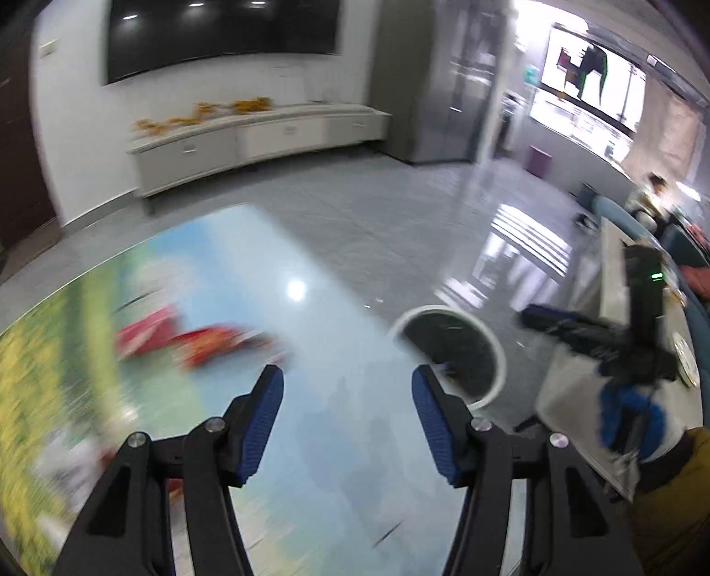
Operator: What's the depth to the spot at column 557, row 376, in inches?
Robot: 23.6 inches
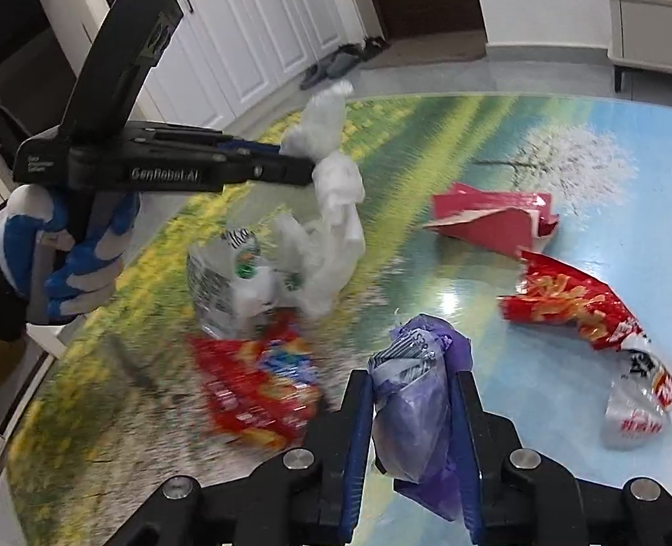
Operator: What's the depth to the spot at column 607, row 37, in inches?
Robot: 46.2 inches
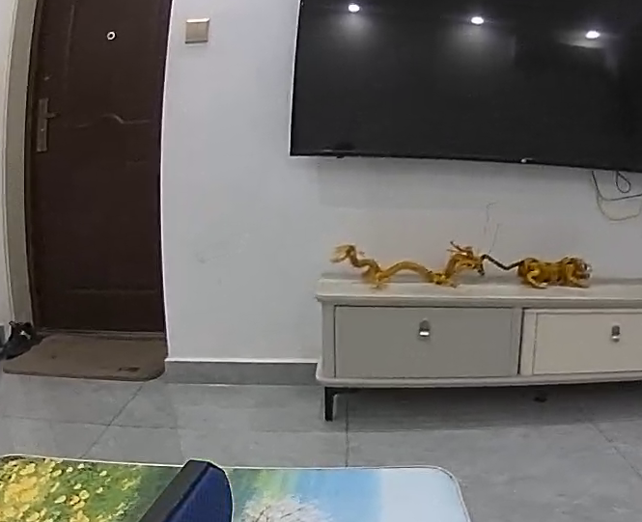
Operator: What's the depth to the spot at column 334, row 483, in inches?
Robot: 24.4 inches
